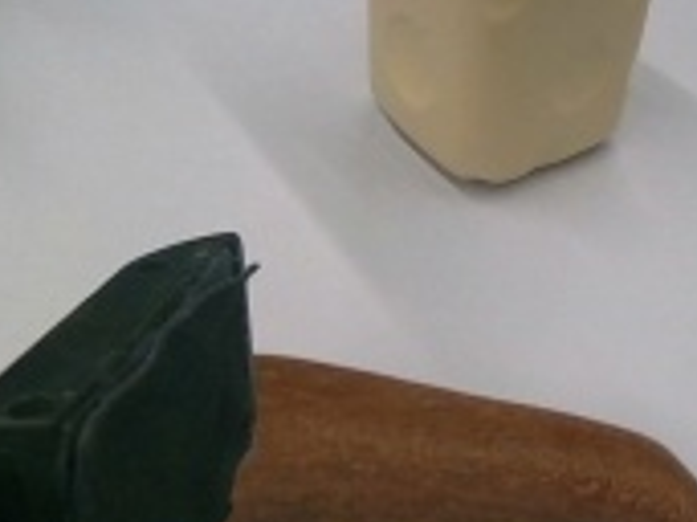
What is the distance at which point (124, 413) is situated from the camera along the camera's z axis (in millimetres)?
70

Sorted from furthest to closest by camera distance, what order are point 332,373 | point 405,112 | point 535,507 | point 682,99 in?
point 682,99, point 405,112, point 332,373, point 535,507

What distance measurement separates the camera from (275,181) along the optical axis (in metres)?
0.33

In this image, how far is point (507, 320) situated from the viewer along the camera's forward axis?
278 millimetres

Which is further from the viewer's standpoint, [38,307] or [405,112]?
[405,112]

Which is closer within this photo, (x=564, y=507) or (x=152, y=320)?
(x=152, y=320)

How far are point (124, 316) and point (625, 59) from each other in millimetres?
266

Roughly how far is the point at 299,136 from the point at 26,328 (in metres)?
0.12

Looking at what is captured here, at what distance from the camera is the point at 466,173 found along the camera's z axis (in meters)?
0.32

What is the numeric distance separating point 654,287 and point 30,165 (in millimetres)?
222

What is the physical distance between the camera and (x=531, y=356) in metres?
0.27

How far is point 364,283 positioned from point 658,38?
21.2 cm

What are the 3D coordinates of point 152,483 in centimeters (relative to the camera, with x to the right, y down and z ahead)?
(-1.5, 1.7, 7.4)

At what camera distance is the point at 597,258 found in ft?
0.97

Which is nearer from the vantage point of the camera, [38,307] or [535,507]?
[535,507]

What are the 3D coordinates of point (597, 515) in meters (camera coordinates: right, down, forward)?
(0.053, 0.054, 0.184)

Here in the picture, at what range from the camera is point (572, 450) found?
197 millimetres

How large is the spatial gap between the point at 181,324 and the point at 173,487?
1.3 cm

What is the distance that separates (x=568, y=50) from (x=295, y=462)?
16.9 cm

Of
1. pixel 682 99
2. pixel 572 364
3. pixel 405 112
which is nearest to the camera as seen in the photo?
pixel 572 364

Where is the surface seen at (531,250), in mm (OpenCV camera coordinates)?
(64, -3, 301)

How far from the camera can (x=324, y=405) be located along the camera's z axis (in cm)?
20.1

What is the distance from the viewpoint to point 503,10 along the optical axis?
26.6 centimetres
